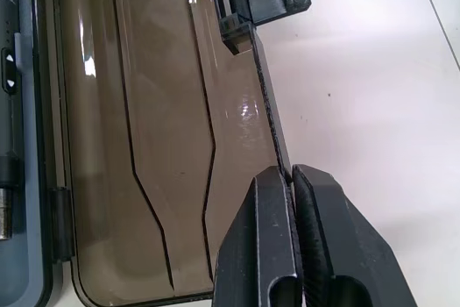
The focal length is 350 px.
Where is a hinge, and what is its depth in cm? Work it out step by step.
Location: (60, 224)
Edges: (59, 187), (64, 260)
Size in the image = √((64 - 59)² + (260 - 187)²) = 73 px
Physical size ≈ 2.9 cm
Distance = focal length · physical size / size in the image = 350 · 2.9 / 73 = 13.9 cm
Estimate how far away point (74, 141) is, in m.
0.146
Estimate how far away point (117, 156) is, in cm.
14.5
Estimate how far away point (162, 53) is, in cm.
14.7
